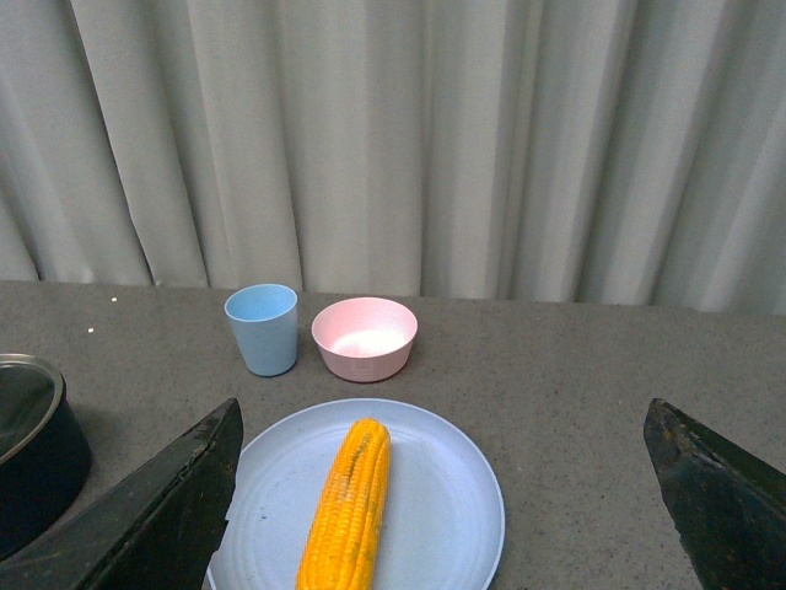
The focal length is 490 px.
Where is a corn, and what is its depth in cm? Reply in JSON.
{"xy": [339, 556], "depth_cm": 31.3}
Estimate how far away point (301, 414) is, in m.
0.460
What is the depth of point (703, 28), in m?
0.514
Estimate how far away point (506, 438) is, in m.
0.472
